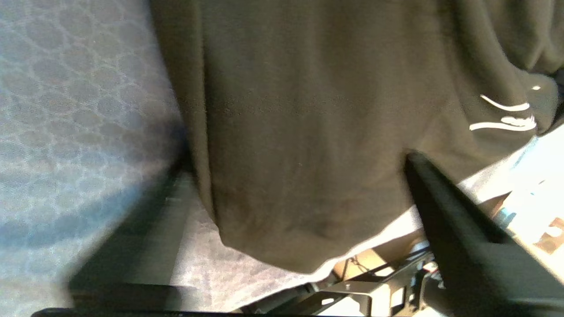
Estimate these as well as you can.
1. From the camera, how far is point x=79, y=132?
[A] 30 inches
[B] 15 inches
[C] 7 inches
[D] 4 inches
D
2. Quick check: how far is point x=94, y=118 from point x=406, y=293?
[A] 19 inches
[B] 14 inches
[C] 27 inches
C
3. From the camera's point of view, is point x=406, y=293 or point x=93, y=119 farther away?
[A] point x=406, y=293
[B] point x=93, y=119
A
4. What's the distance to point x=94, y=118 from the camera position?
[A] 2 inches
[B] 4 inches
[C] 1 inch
B
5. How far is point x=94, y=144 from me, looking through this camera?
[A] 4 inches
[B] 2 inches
A
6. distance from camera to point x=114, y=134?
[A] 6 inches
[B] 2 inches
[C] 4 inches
C
